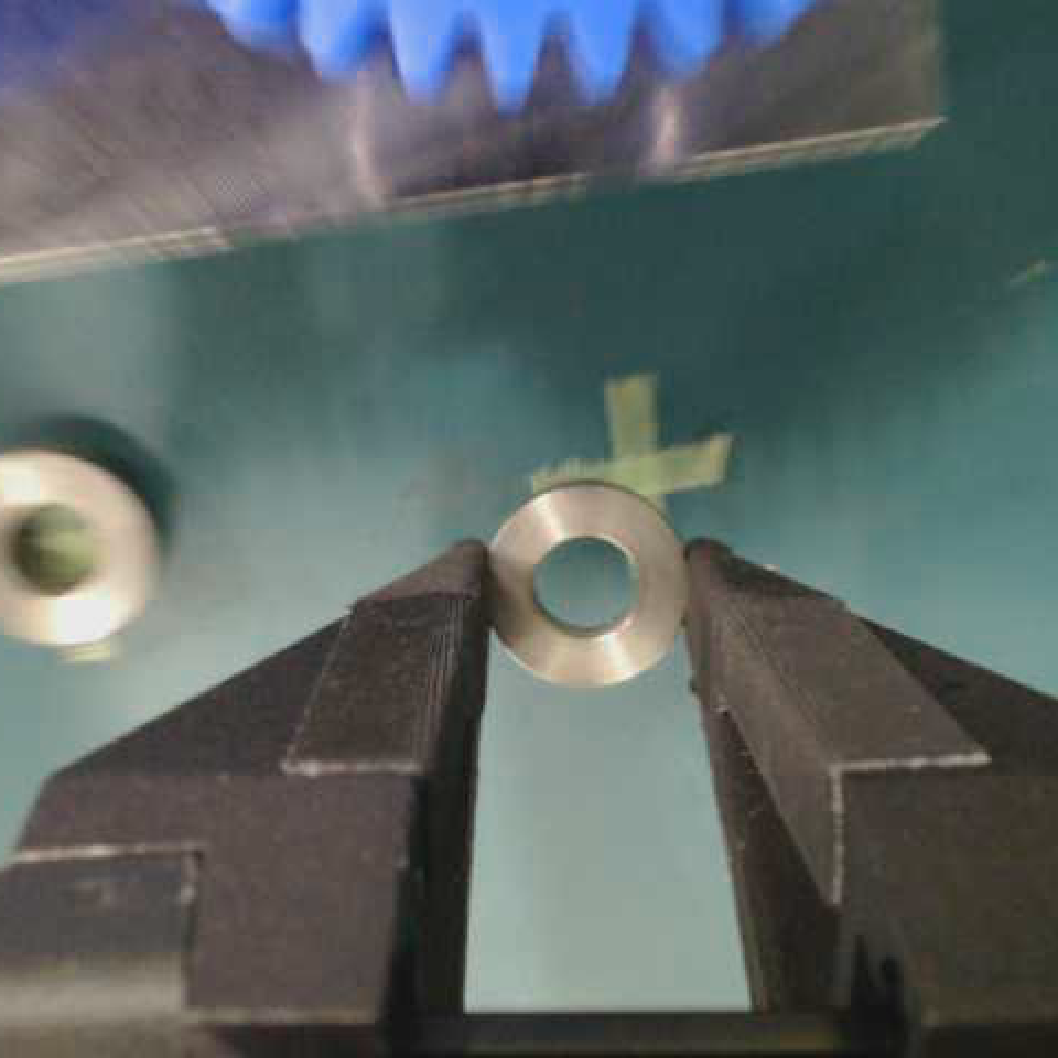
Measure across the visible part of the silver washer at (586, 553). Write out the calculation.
True size ≈ 2.2 cm
Edge pixels: (582, 483), (596, 685)
Apparent size = √((596 - 582)² + (685 - 483)²) = 202 px
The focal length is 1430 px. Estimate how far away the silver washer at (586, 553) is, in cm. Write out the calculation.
Depth = focal length · true size / apparent size = 1430 · 2.2 / 202 = 15.6 cm
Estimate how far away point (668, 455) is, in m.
0.175
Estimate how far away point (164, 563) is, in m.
0.179
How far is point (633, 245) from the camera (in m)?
0.167
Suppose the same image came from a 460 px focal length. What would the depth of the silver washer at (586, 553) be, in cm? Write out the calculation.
Depth = focal length · true size / apparent size = 460 · 2.2 / 202 = 5.0 cm
